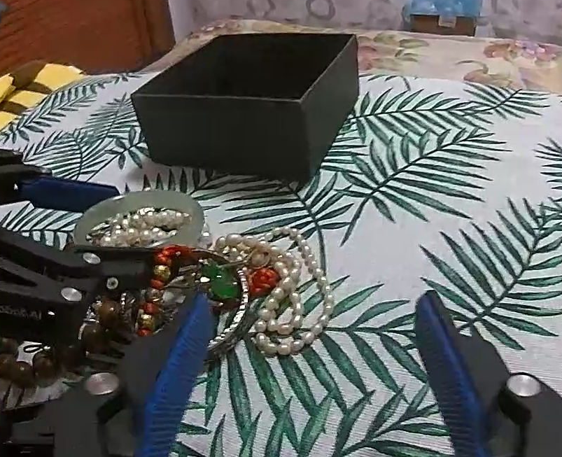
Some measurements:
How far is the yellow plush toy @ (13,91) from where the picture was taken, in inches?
27 inches
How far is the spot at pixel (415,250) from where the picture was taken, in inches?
8 inches
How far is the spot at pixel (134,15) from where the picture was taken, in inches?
50 inches
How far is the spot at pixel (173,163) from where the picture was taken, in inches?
12 inches
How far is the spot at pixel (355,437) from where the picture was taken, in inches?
6 inches
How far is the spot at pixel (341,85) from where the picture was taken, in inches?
11 inches
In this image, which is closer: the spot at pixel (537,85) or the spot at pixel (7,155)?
the spot at pixel (7,155)
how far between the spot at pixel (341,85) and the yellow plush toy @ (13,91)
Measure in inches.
28 inches
